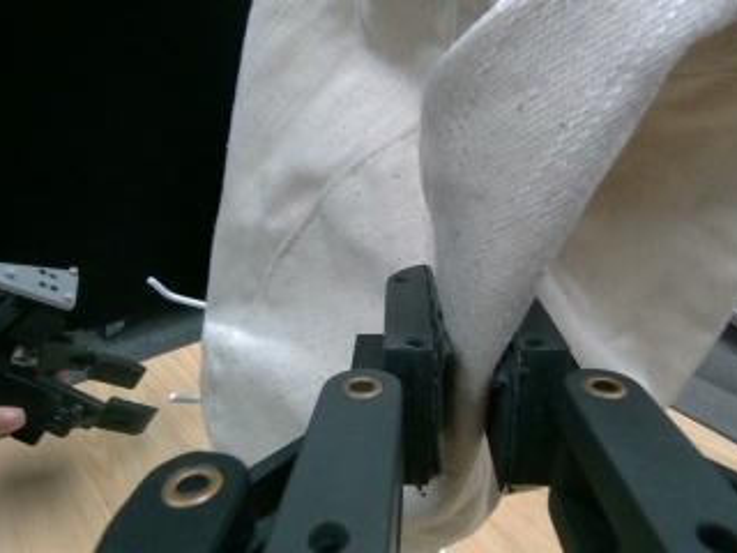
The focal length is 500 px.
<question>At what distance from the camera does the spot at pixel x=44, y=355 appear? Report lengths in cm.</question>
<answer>38.7 cm.</answer>
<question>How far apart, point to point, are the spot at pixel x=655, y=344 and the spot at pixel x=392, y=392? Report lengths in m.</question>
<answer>0.123 m.</answer>
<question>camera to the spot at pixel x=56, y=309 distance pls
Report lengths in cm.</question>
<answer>35.5 cm.</answer>
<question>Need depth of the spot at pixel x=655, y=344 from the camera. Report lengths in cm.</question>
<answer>15.3 cm.</answer>
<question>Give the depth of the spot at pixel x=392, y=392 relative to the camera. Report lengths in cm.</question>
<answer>6.9 cm.</answer>
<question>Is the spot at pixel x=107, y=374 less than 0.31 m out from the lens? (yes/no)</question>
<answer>No.</answer>
